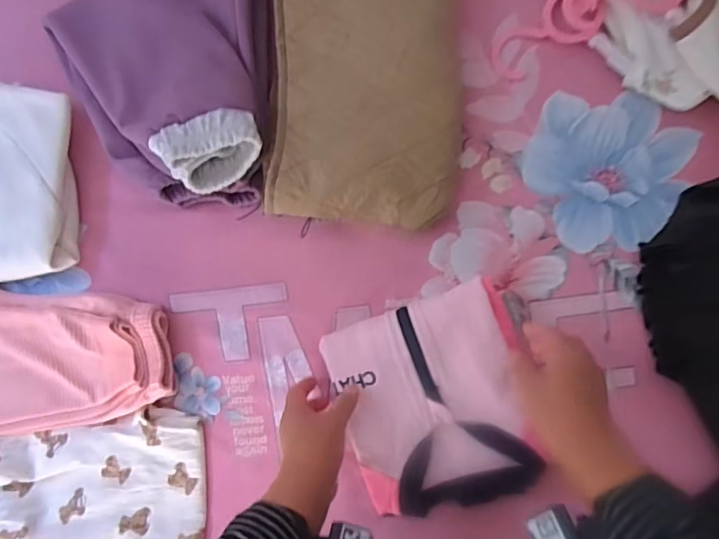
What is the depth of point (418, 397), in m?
0.518
